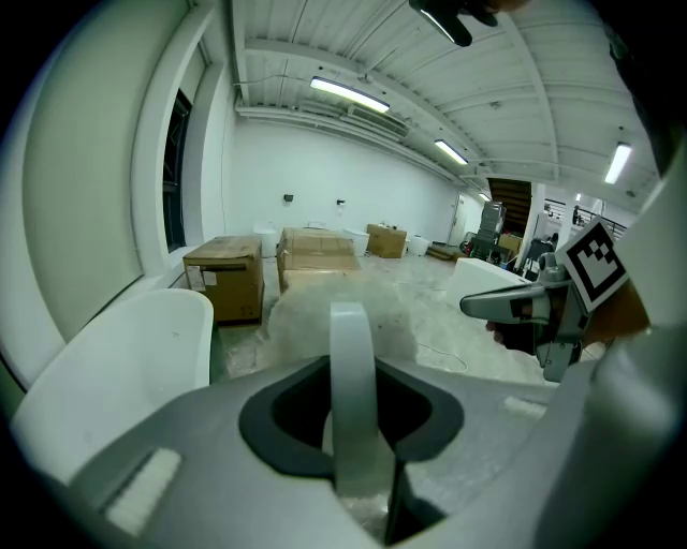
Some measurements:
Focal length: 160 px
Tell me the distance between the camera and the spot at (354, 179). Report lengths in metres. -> 3.16
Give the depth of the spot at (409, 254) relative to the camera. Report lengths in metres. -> 4.24
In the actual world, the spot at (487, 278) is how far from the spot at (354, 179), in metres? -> 3.04
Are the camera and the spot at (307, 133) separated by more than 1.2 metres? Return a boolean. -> True
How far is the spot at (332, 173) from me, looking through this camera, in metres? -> 2.91
